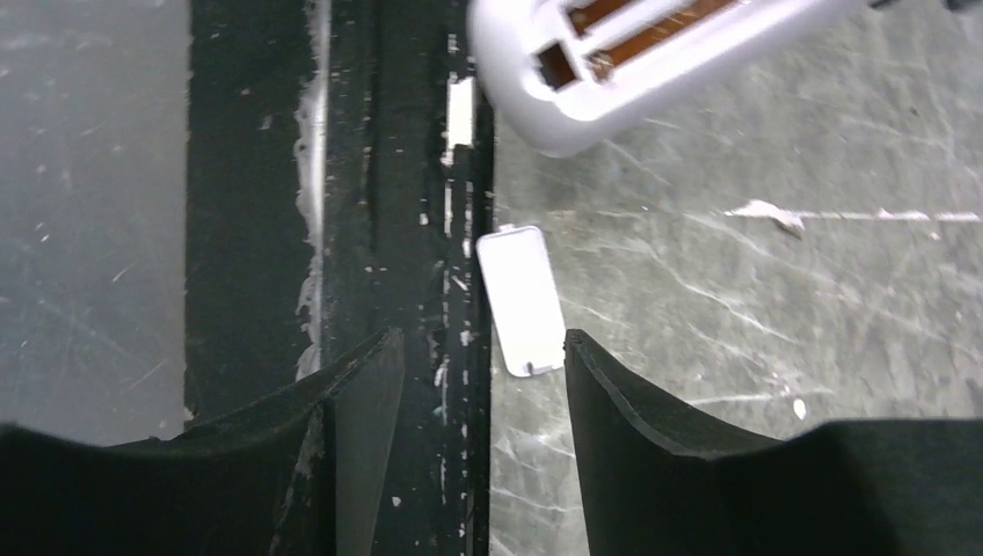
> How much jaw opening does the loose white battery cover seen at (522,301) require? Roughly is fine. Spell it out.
three centimetres
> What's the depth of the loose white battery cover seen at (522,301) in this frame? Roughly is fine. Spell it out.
twenty-one centimetres
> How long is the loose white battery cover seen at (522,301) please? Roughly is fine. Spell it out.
six centimetres
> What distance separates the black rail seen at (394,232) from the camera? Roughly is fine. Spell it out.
twenty-one centimetres
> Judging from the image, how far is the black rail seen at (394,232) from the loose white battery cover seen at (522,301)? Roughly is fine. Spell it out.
six centimetres
